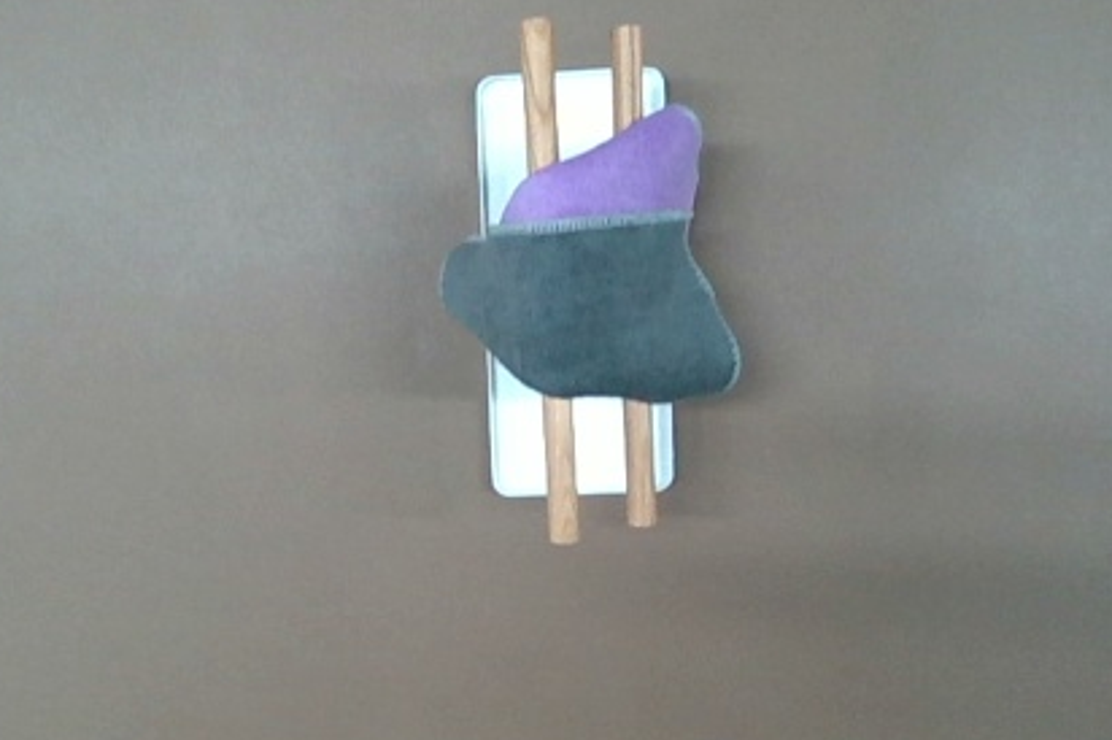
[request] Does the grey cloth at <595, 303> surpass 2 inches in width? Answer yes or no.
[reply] Yes.
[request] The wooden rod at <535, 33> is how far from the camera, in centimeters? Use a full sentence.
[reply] The z-distance from the camera to the wooden rod at <535, 33> is 46.8 centimeters.
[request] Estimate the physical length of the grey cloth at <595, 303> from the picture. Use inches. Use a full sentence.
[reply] Taking its longest dimension, the grey cloth at <595, 303> measures about 4.8 inches.
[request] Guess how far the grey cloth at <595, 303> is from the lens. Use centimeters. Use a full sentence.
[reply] In this image, the depth of the grey cloth at <595, 303> is roughly 47.7 centimeters.
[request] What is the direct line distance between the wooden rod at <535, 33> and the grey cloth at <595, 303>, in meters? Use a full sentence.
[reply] The distance separating the wooden rod at <535, 33> and the grey cloth at <595, 303> is roughly 0.124 meters.
